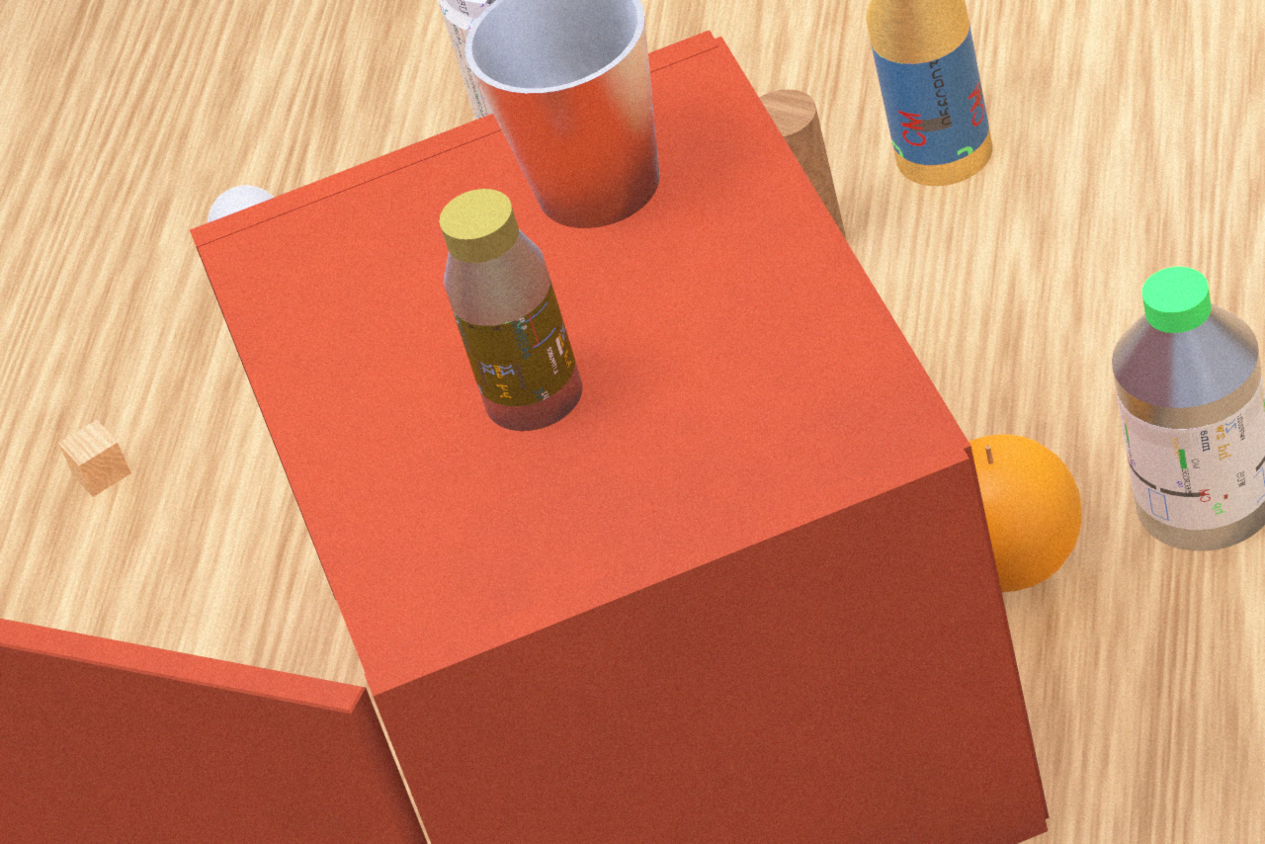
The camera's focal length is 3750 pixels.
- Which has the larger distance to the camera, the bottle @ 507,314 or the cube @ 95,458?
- The farther one is the cube.
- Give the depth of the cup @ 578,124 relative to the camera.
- I'd say 5.2 feet.
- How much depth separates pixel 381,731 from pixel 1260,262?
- Looks like 1.3 feet.
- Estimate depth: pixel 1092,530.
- Estimated at 5.9 feet.
